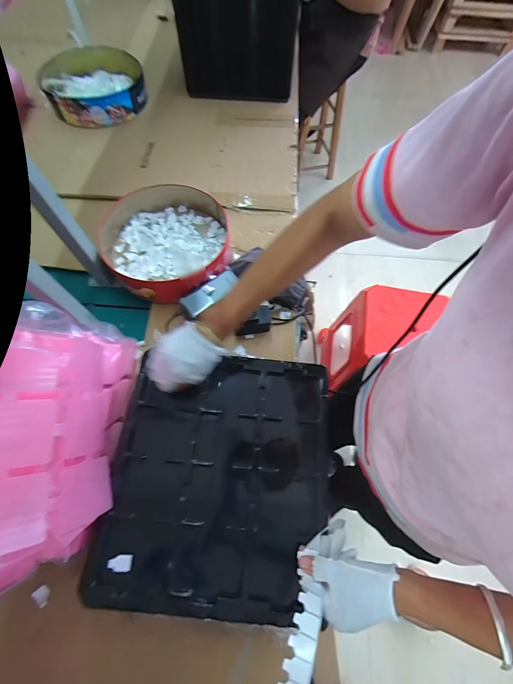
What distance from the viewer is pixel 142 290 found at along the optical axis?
605mm

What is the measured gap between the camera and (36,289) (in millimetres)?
453

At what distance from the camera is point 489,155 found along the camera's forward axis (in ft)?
0.626

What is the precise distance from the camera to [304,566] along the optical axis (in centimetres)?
39.1

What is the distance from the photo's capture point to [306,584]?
36.9 centimetres

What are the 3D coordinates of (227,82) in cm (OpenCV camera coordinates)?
(-11.4, -101.3, 113.2)

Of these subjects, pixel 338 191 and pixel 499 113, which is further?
pixel 338 191

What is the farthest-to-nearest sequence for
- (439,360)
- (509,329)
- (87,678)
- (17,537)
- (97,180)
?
(97,180), (87,678), (17,537), (439,360), (509,329)

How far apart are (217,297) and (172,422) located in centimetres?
25.9

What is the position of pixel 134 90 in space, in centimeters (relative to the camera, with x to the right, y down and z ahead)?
(-37.5, -77.5, 89.6)

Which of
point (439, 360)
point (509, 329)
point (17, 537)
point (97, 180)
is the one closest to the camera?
point (509, 329)

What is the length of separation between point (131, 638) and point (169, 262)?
2.163 ft

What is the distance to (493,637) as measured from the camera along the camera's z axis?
287mm

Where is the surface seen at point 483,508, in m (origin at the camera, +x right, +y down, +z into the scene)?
(0.154, 0.113, 0.196)

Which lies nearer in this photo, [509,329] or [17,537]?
[509,329]

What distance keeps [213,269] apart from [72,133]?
0.701m

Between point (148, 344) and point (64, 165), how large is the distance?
717 millimetres

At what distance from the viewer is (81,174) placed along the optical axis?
0.874m

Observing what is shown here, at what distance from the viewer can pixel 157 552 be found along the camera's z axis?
42.1cm

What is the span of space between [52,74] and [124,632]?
4.565 feet

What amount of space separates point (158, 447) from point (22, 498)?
0.626ft

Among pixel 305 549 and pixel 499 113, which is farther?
pixel 305 549

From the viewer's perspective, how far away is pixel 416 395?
238 millimetres
